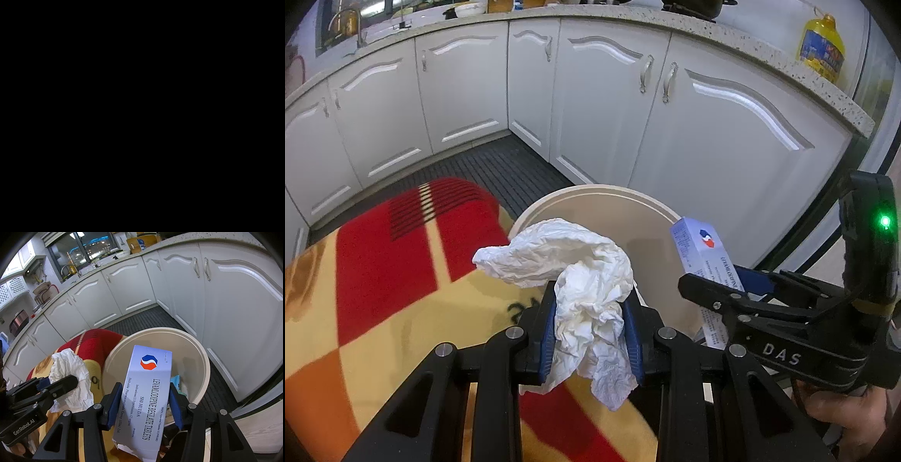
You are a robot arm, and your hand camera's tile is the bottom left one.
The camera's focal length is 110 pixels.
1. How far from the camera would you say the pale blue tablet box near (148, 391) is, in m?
Somewhere near 0.101 m.
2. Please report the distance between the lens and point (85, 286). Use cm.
It's 89.3 cm away.
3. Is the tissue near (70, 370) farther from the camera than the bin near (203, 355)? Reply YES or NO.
NO
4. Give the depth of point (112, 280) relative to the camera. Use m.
I'd say 0.948 m.
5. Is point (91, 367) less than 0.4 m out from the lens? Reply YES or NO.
YES
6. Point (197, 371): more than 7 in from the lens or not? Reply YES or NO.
YES
